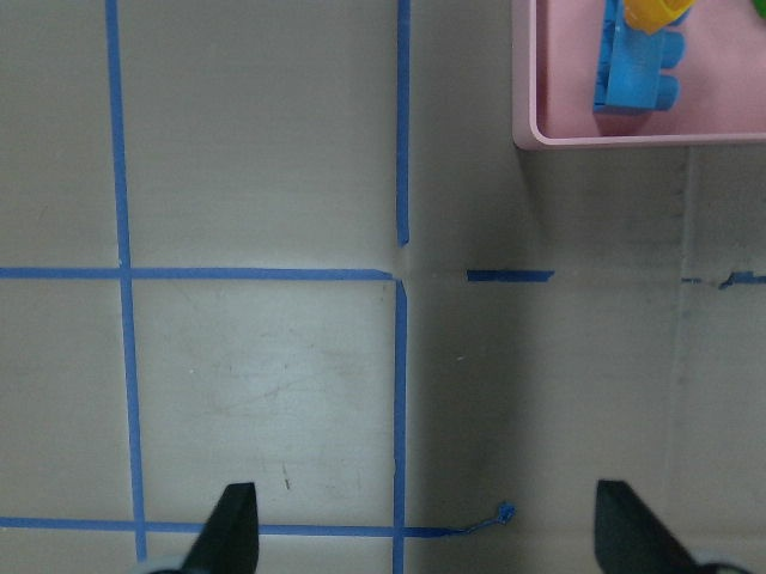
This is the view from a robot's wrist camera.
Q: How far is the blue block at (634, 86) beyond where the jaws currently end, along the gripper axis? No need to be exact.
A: 28 cm
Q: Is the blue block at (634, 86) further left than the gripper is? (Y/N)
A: N
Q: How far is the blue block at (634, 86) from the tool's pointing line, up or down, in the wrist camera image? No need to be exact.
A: up by 18 cm
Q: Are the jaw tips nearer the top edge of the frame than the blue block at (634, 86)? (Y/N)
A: N
